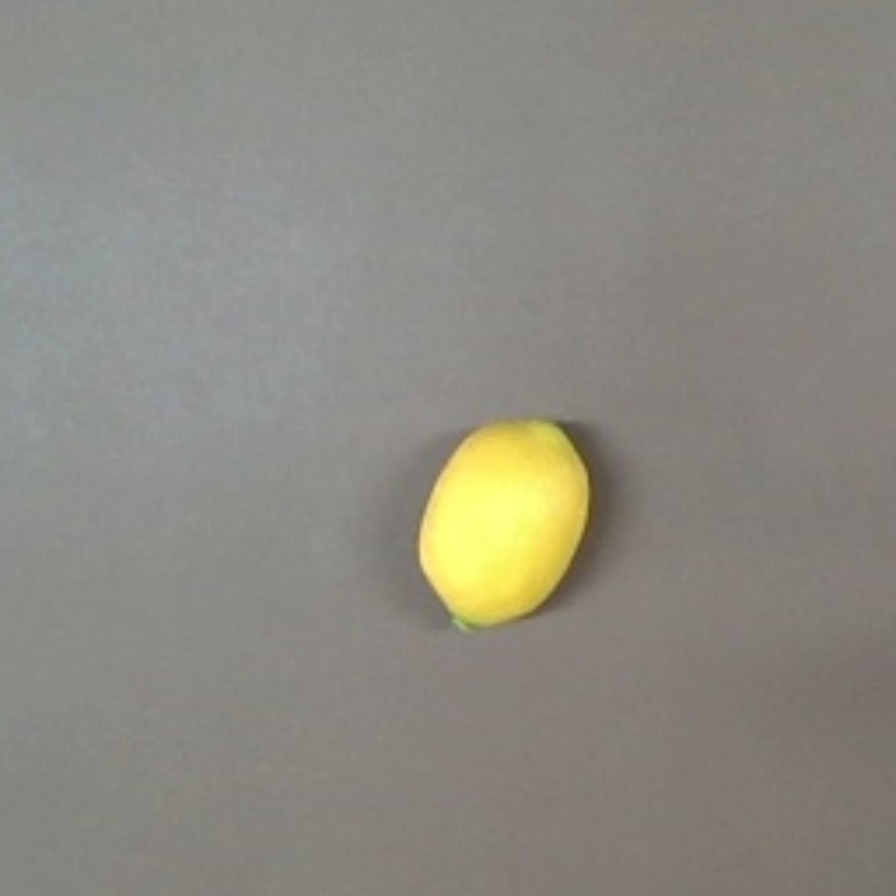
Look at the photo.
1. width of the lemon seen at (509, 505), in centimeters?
6.4 cm.
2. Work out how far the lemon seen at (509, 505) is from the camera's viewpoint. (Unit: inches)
20.9 in.
